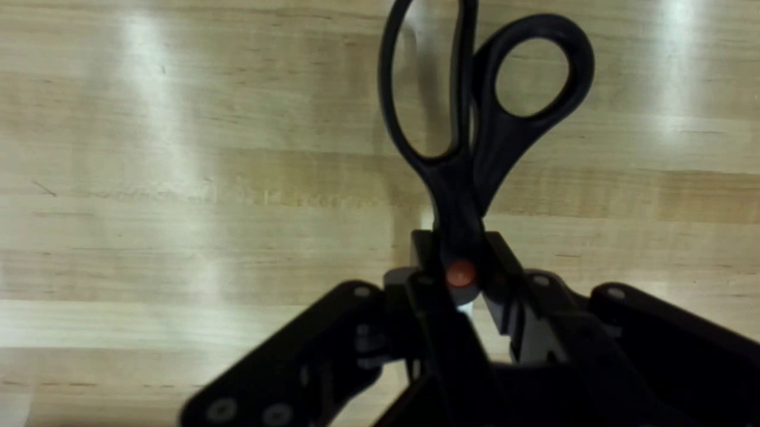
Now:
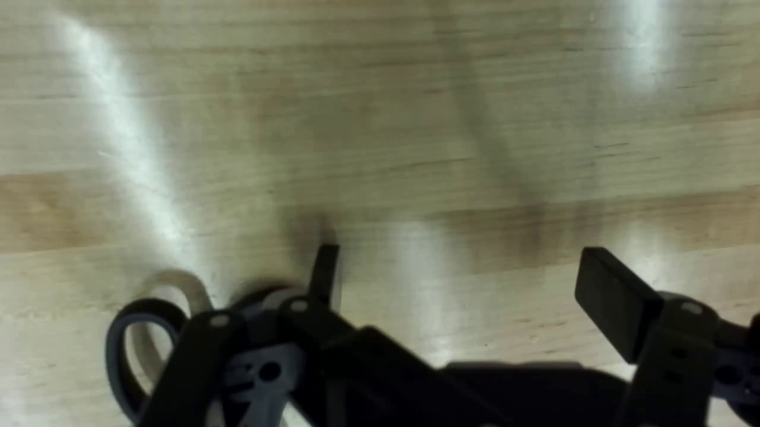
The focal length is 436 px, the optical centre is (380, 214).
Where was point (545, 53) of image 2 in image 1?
out of view
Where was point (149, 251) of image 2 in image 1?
hidden
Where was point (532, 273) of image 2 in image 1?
[741, 228]
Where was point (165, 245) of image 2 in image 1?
hidden
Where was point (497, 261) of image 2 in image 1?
[719, 214]
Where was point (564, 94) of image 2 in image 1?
out of view
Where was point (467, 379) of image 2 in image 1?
on the gripper
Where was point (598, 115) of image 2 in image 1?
out of view
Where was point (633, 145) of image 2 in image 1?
out of view
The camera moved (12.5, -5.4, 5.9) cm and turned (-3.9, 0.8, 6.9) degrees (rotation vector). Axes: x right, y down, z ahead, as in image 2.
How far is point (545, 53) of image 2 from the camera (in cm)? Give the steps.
Same point in image 1: out of view, so can't triangulate
Estimated depth ~ 14.3 cm
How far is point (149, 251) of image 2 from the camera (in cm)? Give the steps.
Same point in image 1: hidden, so can't triangulate
Estimated depth ~ 14.8 cm
